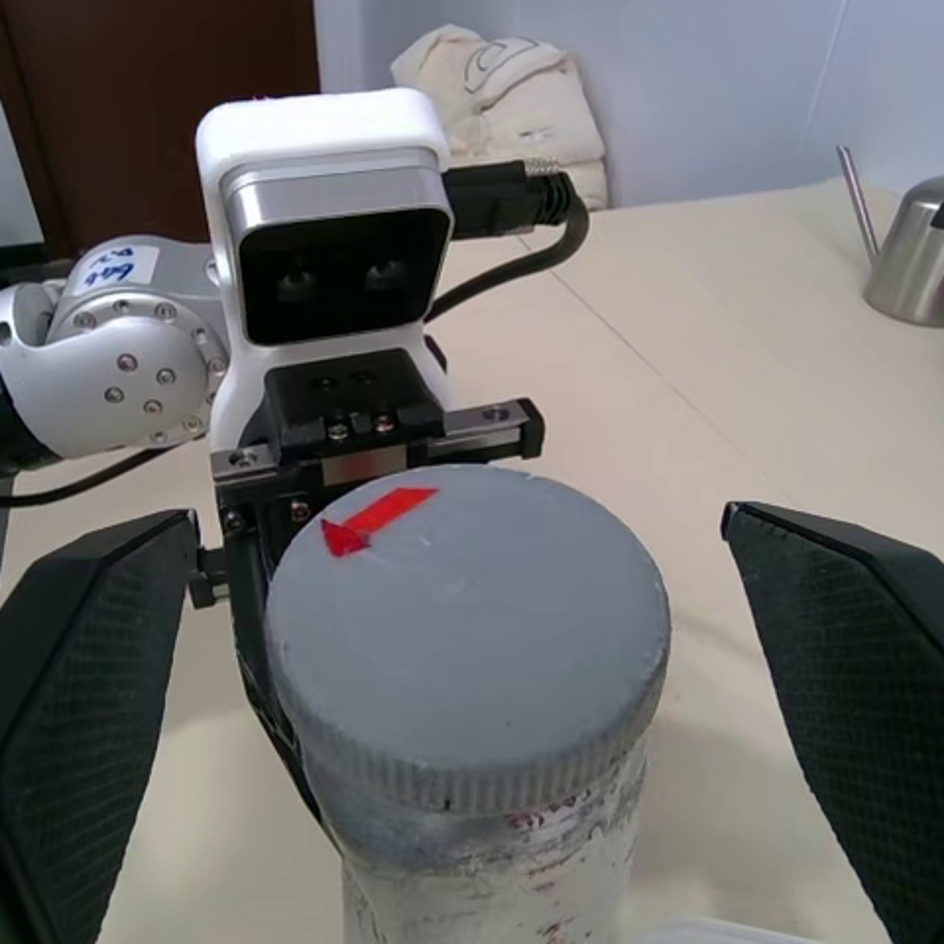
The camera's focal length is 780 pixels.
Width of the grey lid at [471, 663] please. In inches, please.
1.8 inches
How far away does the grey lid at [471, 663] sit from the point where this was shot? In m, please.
0.086 metres
